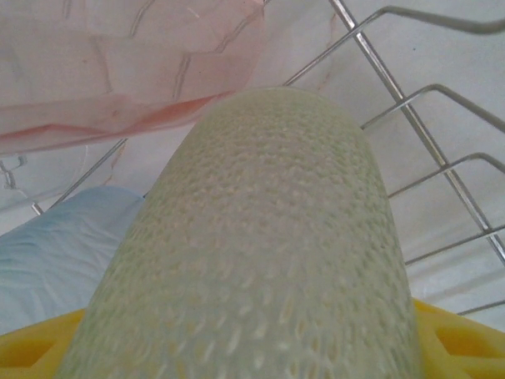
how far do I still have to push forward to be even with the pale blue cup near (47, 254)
1.2 in
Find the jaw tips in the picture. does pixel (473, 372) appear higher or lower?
lower
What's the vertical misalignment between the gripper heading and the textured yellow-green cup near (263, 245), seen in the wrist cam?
1.5 in up
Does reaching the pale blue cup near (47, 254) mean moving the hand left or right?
left
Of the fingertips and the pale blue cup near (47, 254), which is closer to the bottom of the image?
the fingertips
